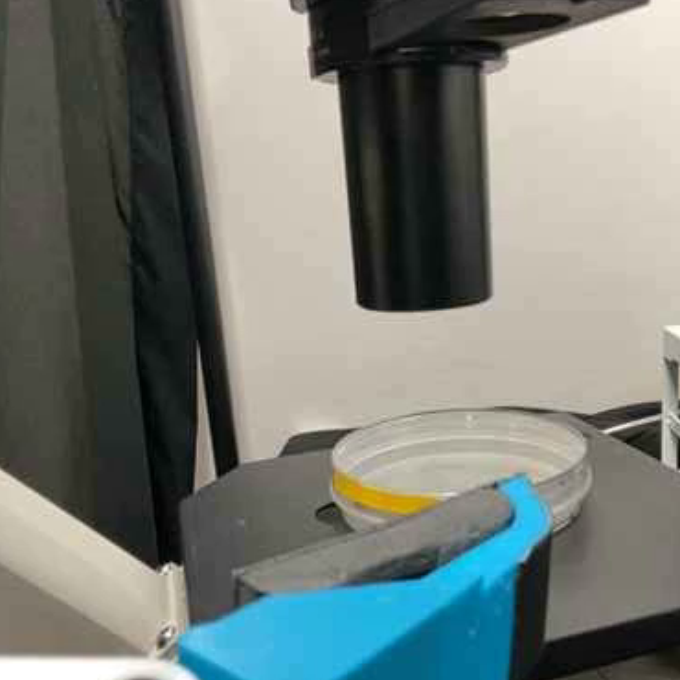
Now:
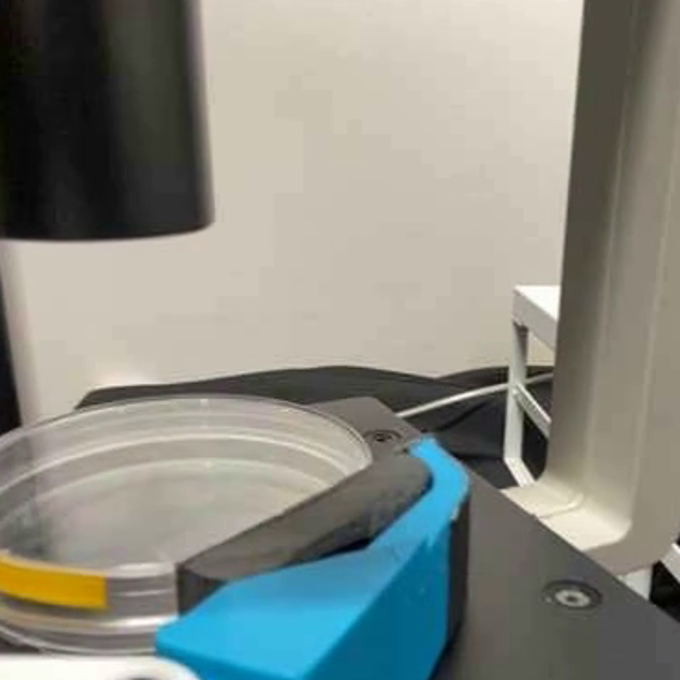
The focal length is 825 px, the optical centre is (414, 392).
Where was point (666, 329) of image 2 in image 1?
out of view
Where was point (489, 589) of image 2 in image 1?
[667, 520]
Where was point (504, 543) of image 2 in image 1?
[675, 496]
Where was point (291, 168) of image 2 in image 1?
hidden
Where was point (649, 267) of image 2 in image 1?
out of view
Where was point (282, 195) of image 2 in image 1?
hidden
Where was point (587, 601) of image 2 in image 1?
out of view
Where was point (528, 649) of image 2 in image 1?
out of view
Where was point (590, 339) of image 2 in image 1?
out of view
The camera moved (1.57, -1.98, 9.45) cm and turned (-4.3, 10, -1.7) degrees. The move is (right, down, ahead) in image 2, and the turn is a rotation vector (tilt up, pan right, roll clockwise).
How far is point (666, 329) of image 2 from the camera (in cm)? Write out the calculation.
Match in image 1: out of view, so can't triangulate
Depth ≈ 19.6 cm
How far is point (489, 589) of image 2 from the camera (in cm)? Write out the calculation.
Match in image 1: (667, 520)
Lens distortion: small
Without the rotation = (667, 520) rotated by (4.3, -10, 1.7) degrees = (512, 459)
Shift in y = 459 − 589 = -130 px
Pixels from centre = 459 − 392 = 67 px
Depth = (focal length × move down − pixels from centre × move ahead) / shift = (825 × (-1.98) − 67 × 9.45) / (-130) = (-1633.5 − 633.15) / (-130) = -2266.65 / (-130) = 17.4 cm
